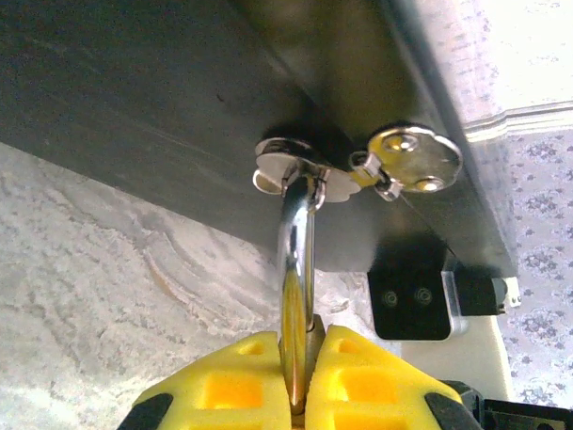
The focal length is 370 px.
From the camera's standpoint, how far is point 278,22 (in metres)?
0.040

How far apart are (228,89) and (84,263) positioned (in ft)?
0.270

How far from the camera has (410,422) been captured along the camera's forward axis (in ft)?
0.179

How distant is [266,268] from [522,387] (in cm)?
64.1

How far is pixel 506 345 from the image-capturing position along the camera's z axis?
64.0 centimetres

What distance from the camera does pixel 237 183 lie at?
0.093 metres

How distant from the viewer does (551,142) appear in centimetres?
73.2

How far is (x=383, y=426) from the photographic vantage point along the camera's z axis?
0.188ft

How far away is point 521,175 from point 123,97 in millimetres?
849

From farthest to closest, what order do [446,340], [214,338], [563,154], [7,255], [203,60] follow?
[563,154] → [446,340] → [214,338] → [7,255] → [203,60]

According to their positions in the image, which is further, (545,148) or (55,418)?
(545,148)

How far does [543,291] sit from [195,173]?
2.440 ft

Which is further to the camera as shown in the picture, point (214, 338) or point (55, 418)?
point (214, 338)

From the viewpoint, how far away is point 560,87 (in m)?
0.689

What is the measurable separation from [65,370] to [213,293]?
58mm

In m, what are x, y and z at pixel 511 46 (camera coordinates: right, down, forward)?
(0.391, -0.293, 0.632)

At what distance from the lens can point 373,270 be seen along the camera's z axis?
18.1cm

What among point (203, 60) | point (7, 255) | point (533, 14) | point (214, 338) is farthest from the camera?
point (533, 14)

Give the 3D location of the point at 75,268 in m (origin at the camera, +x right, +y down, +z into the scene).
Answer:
(-0.061, 0.016, 0.107)

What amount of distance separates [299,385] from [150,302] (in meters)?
0.075

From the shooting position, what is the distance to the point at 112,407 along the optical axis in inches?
4.55

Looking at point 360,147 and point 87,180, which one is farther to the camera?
point 87,180

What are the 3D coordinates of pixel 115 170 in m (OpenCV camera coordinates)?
(-0.043, -0.011, 0.092)
